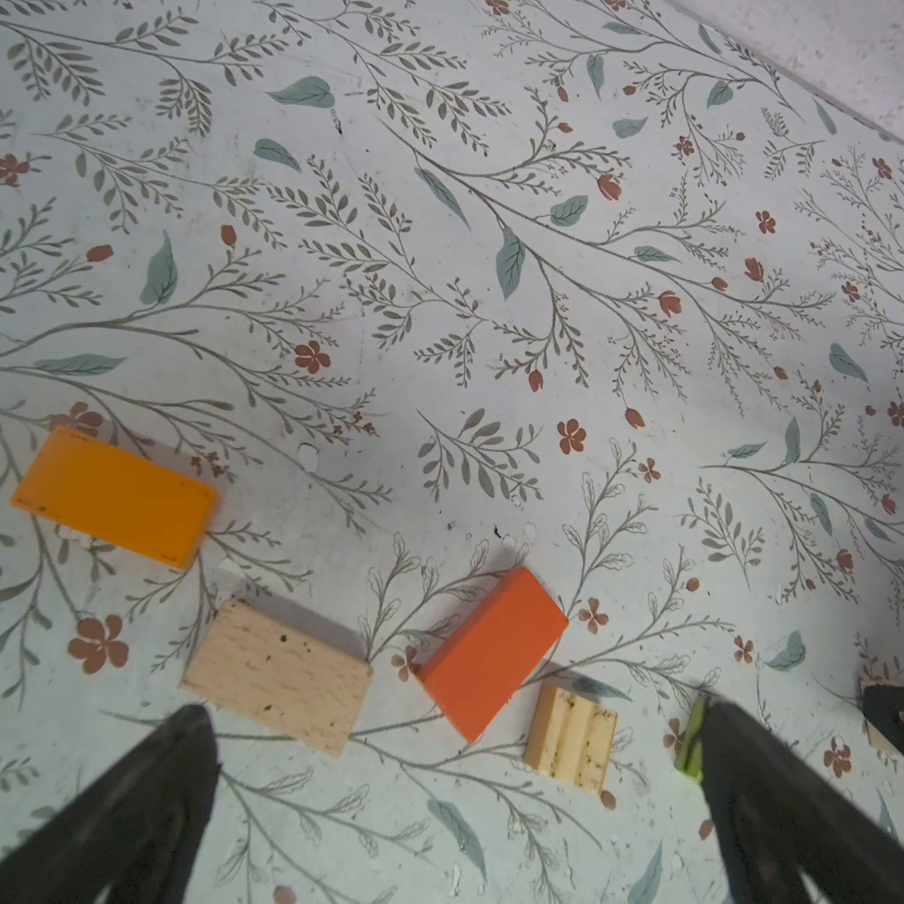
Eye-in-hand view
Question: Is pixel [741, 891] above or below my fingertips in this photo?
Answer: Below.

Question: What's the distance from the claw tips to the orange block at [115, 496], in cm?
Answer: 15.3 cm.

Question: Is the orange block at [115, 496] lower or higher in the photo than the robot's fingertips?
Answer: Higher.

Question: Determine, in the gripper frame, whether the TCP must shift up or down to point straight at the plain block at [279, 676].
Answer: Down.

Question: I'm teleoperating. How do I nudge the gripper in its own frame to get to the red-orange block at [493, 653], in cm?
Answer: Right 1.2 cm, down 7.5 cm and forward 8.6 cm.

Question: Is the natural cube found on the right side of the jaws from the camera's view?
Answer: Yes.

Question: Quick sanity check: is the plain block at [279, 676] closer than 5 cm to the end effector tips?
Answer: No.

